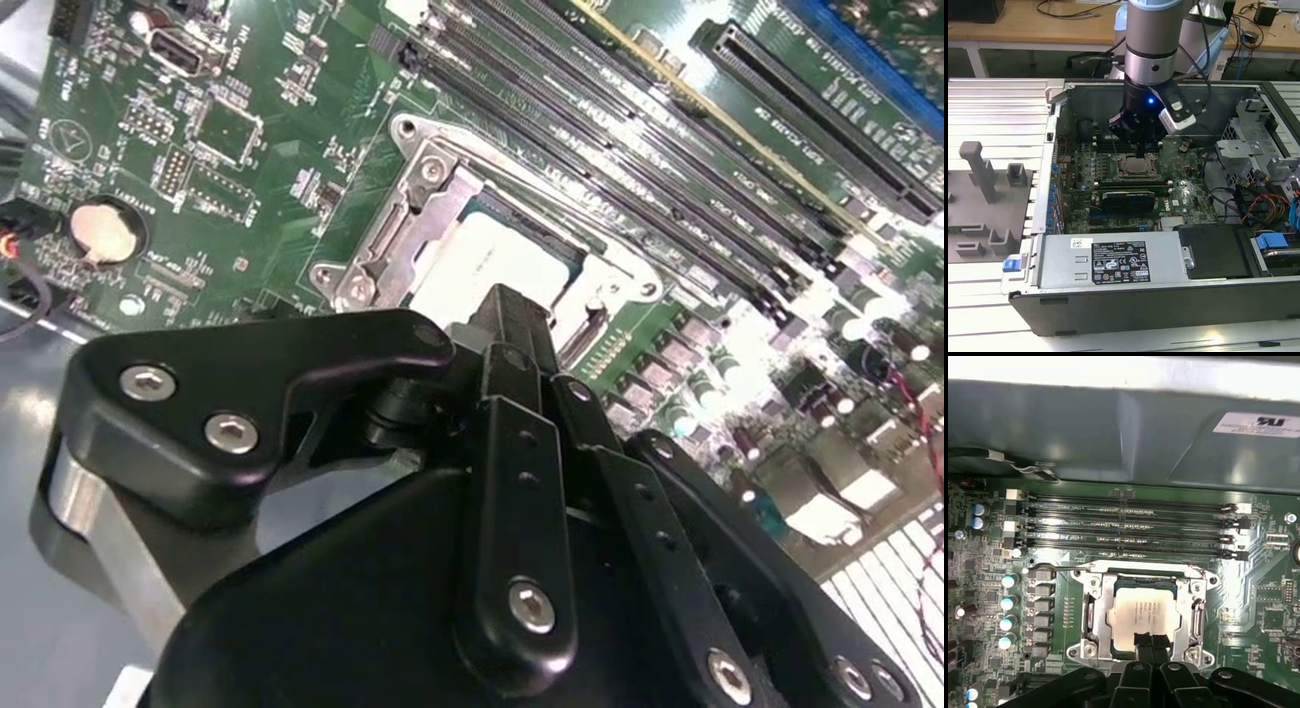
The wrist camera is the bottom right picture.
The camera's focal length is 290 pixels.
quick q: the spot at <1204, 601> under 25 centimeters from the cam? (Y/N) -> Y.
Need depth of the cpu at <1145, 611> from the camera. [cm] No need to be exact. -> 20 centimeters.
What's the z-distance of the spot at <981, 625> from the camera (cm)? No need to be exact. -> 21 centimeters.
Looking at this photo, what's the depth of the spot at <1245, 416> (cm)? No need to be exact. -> 9 centimeters.
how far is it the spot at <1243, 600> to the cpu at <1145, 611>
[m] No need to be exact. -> 0.07 meters.
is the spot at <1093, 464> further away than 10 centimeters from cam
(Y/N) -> Y.
